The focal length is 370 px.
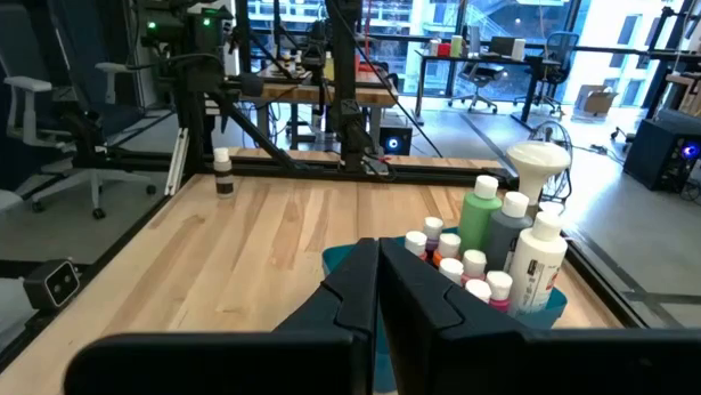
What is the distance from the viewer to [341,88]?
771mm

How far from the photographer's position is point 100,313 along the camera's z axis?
45.7 cm

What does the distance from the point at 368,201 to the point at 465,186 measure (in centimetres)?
24.5

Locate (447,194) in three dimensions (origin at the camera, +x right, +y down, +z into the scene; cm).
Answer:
(21.3, -0.6, 81.8)

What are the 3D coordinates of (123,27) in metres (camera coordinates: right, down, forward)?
(-1.982, -1.480, 3.187)

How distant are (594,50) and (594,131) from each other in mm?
916

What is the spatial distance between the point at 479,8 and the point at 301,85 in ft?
10.794

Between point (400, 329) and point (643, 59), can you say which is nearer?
point (400, 329)

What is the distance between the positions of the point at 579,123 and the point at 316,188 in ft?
14.214

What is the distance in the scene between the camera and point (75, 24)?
2.669 meters

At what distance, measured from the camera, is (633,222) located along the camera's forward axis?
233.9cm

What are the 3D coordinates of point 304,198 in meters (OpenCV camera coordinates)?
(-0.094, 0.001, 0.765)

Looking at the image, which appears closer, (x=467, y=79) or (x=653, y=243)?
(x=653, y=243)

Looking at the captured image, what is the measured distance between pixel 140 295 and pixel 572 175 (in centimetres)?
329.0

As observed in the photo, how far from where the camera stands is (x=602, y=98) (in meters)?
4.315

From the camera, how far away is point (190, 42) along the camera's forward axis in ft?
2.065

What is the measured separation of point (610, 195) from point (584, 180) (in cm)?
25.3

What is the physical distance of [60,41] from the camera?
2.363ft

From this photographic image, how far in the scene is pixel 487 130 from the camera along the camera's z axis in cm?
385.1

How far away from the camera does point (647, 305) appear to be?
1.646 metres

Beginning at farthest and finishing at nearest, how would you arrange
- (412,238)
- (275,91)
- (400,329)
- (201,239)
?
(275,91) → (201,239) → (412,238) → (400,329)

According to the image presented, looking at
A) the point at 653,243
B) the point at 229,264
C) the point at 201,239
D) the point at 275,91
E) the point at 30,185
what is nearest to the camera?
the point at 229,264

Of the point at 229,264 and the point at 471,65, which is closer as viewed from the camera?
the point at 229,264
